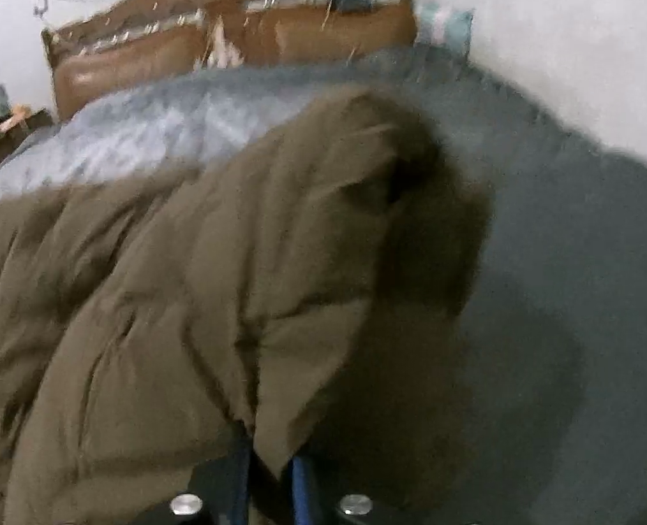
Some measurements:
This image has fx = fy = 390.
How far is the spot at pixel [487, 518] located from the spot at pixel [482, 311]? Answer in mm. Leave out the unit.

202

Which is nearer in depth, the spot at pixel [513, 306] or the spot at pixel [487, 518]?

spot at pixel [487, 518]

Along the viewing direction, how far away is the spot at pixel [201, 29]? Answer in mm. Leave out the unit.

1480

